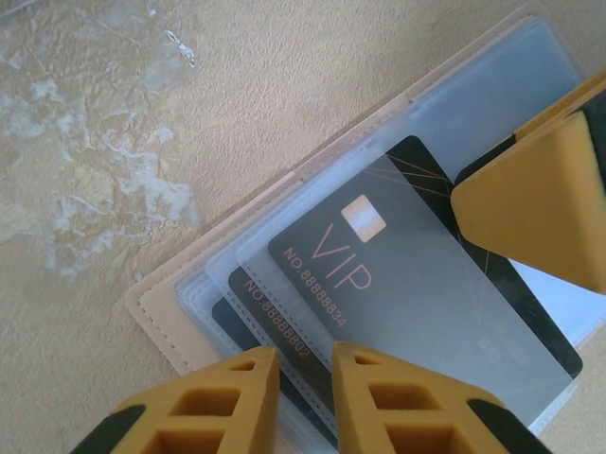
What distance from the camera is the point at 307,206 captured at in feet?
0.351

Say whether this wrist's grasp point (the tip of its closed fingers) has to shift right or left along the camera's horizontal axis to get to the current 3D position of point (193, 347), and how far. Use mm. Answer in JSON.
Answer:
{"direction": "left", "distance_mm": 30}

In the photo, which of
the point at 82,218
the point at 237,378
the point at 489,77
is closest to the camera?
the point at 237,378

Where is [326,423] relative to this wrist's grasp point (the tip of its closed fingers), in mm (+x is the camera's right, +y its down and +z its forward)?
(7, 22, 10)

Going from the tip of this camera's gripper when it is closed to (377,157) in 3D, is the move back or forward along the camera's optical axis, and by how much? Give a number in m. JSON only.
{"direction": "forward", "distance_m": 0.019}

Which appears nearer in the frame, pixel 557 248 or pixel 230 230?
pixel 557 248

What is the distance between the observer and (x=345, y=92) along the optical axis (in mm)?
114

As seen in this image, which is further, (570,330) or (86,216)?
(570,330)

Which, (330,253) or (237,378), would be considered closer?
(237,378)

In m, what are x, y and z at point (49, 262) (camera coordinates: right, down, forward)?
(-0.066, 0.010, 0.096)

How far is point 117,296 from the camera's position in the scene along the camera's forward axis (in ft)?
0.325

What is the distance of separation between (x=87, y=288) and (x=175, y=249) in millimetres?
25

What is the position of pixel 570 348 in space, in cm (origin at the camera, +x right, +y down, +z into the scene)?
(8.5, 3.9, 11.5)

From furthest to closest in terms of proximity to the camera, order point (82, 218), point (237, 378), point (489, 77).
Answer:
point (489, 77) → point (82, 218) → point (237, 378)

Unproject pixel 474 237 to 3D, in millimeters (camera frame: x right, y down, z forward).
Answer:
(47, 4, 98)

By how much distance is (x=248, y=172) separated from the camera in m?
0.107

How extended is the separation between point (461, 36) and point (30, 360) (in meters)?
0.160

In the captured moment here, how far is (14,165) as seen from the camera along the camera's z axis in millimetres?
95

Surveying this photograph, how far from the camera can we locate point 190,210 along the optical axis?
10.3cm

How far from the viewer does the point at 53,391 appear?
0.095 metres

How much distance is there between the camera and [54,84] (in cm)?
9.8

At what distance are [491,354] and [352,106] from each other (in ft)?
0.282

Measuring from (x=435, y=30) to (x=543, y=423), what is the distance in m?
0.131

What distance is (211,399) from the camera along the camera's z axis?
7.2 centimetres

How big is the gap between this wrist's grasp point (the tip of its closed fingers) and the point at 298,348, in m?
0.009

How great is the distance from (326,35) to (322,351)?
9.4 cm
